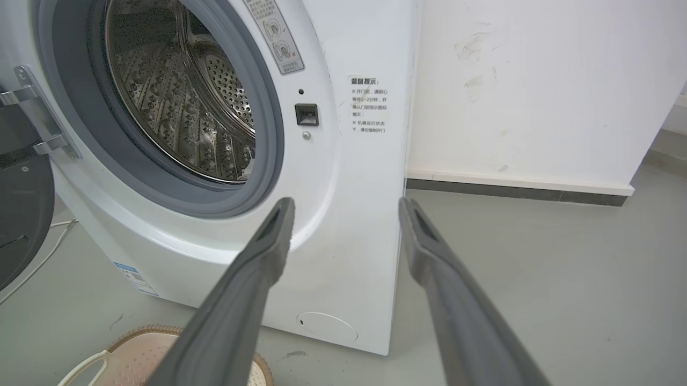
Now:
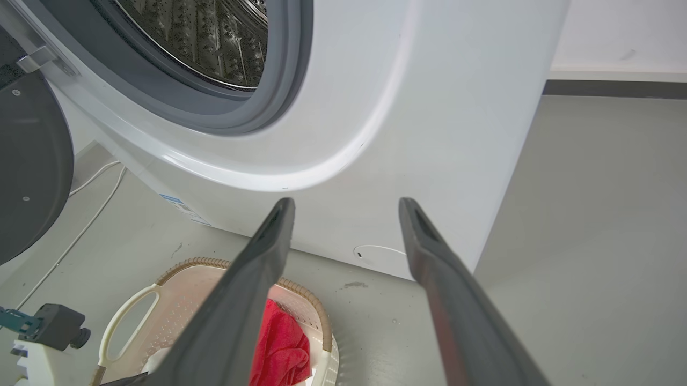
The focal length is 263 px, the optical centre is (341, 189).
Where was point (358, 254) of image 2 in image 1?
[301, 322]
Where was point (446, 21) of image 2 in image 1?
[352, 182]
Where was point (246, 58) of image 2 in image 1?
[218, 149]
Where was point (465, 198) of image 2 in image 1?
[375, 273]
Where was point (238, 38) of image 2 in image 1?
[213, 132]
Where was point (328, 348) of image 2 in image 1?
out of view
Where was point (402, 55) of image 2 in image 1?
[332, 192]
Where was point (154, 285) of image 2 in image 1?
[105, 352]
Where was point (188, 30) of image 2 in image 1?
[173, 124]
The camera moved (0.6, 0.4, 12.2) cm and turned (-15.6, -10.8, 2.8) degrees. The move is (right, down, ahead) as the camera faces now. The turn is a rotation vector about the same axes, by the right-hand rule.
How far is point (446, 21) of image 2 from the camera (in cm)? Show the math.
In image 1: (352, 182)
Lens distortion: small
Without the rotation = (352, 182) rotated by (15.6, 10.8, -2.8) degrees = (402, 105)
Parallax in y = 105 - 21 = 84 px
Pixels from centre = 105 - 189 = -84 px
Depth = (focal length * move down - pixels from centre * move ahead) / parallax = (263 * 0.4 - (-84) * 12.2) / 84 = (105.2 - (-1024.8)) / 84 = 1130 / 84 = 13.5 cm
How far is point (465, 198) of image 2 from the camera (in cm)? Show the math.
In image 1: (375, 273)
Lens distortion: small
Without the rotation = (375, 273) rotated by (15.6, 10.8, -2.8) degrees = (427, 198)
Parallax in x = 427 - 465 = -38 px
Pixels from centre = 427 - 341 = 86 px
Depth = (focal length * move right - pixels from centre * move ahead) / parallax = (263 * 0.6 - 86 * 12.2) / (-38) = (157.8 - 1049.2) / (-38) = -891.4 / (-38) = 23.5 cm
